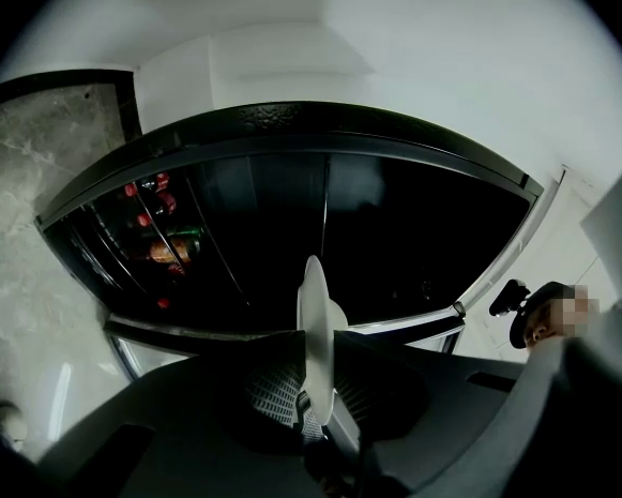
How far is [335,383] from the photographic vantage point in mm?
88

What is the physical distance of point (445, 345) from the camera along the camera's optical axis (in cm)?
31.3

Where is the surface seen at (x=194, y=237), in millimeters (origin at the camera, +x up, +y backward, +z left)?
(29, -339, 276)

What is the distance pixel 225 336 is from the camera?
0.952 feet

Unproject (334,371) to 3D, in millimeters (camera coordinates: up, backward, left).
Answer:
(-80, -90, -15)

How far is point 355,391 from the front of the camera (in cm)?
7.0

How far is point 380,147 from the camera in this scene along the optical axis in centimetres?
10.2

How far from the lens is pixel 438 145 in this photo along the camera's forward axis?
0.317ft

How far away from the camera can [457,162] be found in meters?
0.10

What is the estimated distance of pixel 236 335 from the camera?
0.29 meters

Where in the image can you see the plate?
(317,327)

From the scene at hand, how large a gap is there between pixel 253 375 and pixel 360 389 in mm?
56
